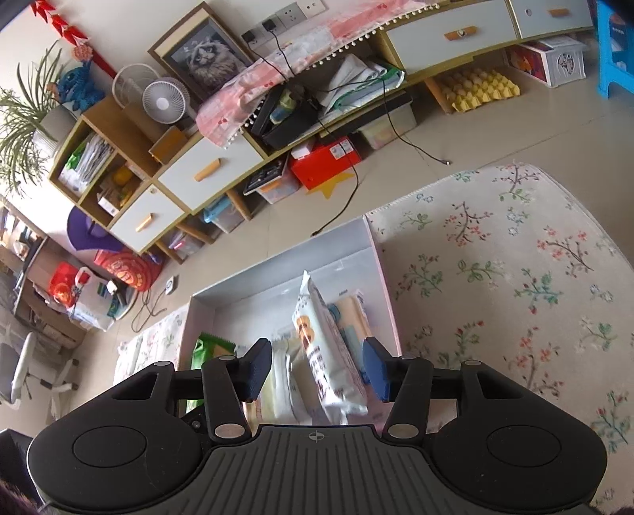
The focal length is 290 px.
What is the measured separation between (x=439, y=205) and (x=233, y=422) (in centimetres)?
30.1

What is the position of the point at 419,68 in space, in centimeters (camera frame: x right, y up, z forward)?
(31.7, 63.5, 71.6)

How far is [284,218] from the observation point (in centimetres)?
104.6

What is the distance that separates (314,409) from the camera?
215 mm

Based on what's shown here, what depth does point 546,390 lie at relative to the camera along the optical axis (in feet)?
0.50

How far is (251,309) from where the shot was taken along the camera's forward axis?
0.36m

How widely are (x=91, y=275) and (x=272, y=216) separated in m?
1.26

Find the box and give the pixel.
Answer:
(378,278)

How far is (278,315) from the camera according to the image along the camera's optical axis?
1.093 ft

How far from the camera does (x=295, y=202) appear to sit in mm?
1061

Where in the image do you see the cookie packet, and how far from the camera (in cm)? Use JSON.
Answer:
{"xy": [324, 356], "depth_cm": 22.3}

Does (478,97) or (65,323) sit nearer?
(478,97)

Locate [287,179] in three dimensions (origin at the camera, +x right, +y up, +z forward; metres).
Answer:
(-0.111, 0.344, 1.039)

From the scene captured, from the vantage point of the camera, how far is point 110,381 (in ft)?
4.04

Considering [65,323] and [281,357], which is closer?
[281,357]

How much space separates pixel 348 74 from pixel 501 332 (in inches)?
34.67

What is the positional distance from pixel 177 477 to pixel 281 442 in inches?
0.89

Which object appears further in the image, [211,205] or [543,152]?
[211,205]

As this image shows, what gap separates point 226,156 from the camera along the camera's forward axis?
3.001 ft
